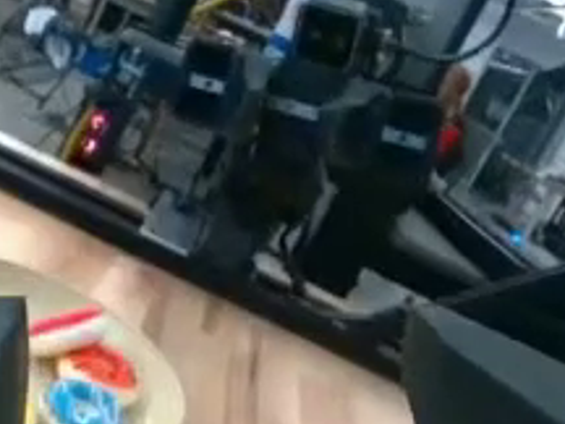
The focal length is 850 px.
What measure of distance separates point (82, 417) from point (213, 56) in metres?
0.305

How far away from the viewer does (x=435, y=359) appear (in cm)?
10.1

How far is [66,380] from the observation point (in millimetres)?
441

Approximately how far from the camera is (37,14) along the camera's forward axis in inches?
171.40

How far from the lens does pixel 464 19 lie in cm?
94.0

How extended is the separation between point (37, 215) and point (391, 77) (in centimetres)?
34.3

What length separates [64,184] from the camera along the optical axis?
2.712ft

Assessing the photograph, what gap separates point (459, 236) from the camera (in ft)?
3.288

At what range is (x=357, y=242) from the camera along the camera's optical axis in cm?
100.8

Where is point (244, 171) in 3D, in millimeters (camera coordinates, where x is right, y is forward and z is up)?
(-35, 735, 35)

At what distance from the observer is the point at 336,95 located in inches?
23.90

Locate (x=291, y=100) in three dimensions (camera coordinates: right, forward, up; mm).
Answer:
(4, 620, 81)

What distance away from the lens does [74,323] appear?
486 millimetres

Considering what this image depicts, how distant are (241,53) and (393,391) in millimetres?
332

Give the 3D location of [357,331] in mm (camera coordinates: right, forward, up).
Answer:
(63, 785, -107)
